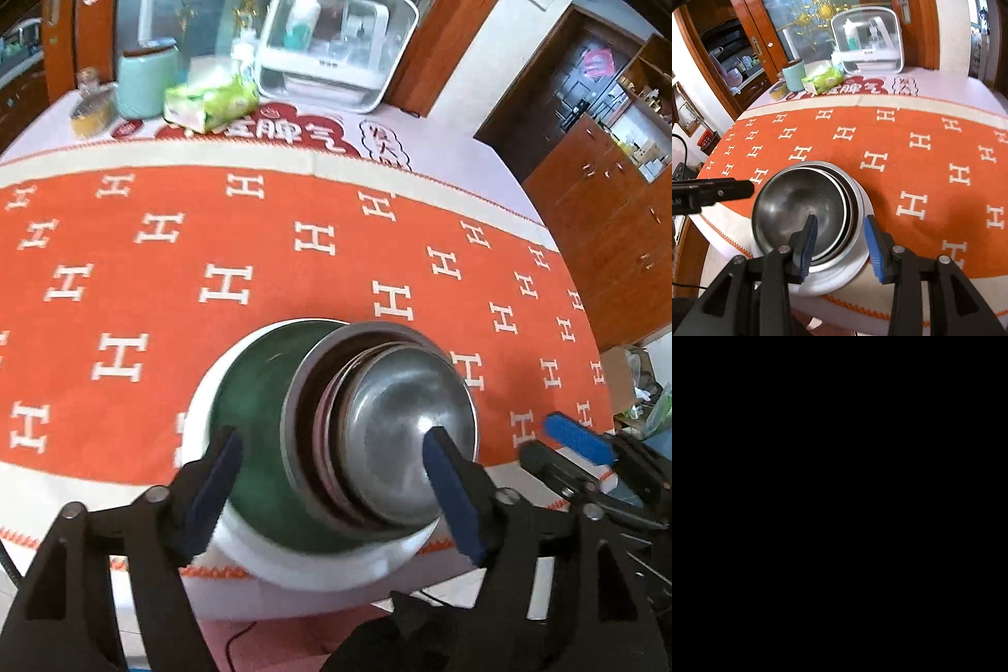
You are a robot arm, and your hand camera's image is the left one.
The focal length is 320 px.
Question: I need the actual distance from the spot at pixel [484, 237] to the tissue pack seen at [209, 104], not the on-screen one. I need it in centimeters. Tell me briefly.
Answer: Straight line: 47.4 centimeters.

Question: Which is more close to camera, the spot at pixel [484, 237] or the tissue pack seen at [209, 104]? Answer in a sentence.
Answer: The closer one is the tissue pack seen at [209, 104].

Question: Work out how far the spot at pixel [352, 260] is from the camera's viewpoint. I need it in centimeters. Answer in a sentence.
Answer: I'd estimate 35.0 centimeters.

